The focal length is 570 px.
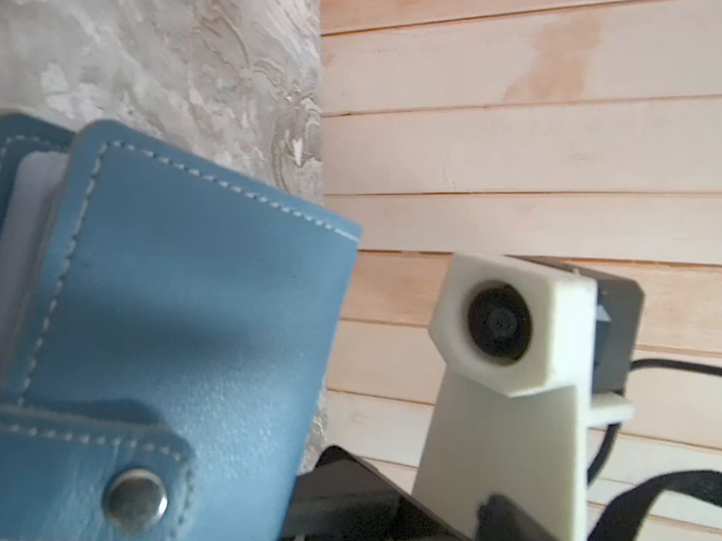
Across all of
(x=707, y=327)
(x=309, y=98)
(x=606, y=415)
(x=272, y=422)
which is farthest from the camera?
(x=707, y=327)

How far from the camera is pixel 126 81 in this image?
0.182 meters

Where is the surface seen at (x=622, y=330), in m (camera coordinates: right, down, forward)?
(0.064, 0.013, 0.180)

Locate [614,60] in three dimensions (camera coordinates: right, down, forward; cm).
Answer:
(18.1, -15.1, 49.4)

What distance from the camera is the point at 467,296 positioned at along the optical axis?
0.181 metres

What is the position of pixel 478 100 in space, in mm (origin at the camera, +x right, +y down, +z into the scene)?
(91, -133, 514)

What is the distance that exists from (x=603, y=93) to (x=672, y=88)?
0.135ft

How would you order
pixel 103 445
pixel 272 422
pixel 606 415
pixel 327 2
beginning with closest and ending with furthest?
pixel 103 445
pixel 272 422
pixel 606 415
pixel 327 2

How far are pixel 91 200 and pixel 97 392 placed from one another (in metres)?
0.028

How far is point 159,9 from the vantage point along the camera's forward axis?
201 millimetres

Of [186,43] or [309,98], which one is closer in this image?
[186,43]

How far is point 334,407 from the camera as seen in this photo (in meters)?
0.620

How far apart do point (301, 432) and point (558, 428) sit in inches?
3.08

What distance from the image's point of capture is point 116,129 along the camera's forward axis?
76mm

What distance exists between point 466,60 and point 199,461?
0.460 metres

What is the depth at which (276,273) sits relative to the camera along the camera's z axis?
10.7 centimetres

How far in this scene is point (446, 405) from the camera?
0.200m

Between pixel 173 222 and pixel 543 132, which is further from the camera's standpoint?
pixel 543 132

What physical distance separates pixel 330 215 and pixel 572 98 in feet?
1.439

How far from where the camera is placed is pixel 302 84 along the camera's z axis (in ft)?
1.293

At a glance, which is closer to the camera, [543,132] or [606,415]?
[606,415]

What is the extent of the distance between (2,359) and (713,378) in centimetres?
57.5

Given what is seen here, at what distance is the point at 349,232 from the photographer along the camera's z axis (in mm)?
121
